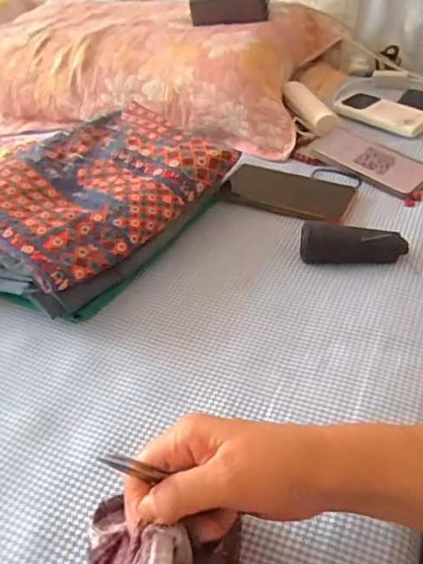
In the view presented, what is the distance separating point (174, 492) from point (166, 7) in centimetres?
92.9

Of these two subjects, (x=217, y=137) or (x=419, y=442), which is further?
(x=217, y=137)

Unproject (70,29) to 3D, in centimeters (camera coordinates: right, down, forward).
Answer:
(-25.1, -45.0, 91.5)

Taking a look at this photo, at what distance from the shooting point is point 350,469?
0.927ft

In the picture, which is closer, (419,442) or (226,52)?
(419,442)

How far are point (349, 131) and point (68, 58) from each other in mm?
476

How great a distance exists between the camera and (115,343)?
62.7 centimetres

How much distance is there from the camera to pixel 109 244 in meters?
0.517

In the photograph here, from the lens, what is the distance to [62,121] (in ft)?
2.888

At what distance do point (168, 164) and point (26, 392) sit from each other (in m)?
0.306

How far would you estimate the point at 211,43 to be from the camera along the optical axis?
31.28 inches

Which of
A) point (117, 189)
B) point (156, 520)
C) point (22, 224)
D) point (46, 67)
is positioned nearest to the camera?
point (156, 520)

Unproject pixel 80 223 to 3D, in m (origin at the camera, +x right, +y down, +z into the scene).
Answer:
(-0.134, -0.060, 0.524)

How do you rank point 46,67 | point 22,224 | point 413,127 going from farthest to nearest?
point 46,67 → point 413,127 → point 22,224

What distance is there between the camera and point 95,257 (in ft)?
1.657

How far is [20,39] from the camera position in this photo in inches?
35.61

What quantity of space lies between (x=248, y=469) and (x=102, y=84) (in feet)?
2.380

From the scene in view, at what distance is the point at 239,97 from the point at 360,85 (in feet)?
0.861

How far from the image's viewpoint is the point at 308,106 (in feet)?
2.640

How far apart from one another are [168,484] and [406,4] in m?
0.922

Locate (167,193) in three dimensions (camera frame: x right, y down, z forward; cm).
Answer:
(-4.9, -9.7, 56.2)

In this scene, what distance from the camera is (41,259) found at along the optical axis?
0.475 meters

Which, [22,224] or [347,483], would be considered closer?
[347,483]
